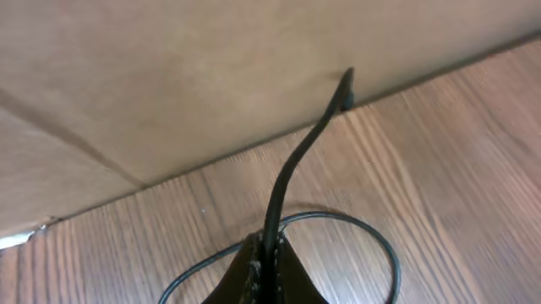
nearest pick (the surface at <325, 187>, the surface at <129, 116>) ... The surface at <129, 116>.
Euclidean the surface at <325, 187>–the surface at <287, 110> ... 0.077 m.
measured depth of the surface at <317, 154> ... 0.254 m.
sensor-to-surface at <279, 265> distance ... 0.070 m.
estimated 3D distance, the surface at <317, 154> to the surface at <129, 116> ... 0.160 m.
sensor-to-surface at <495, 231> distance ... 0.239 m.
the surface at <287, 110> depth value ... 0.227 m.
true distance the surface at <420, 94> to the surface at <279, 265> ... 0.274 m.
